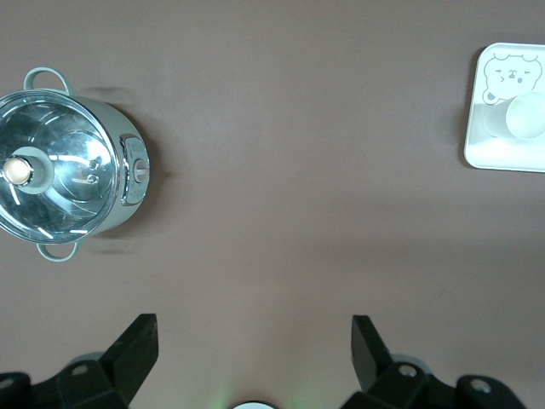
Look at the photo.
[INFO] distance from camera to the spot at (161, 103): 62.3cm
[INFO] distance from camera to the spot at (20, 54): 61.6cm
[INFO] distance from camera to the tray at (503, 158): 60.9cm
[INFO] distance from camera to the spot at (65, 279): 68.4cm
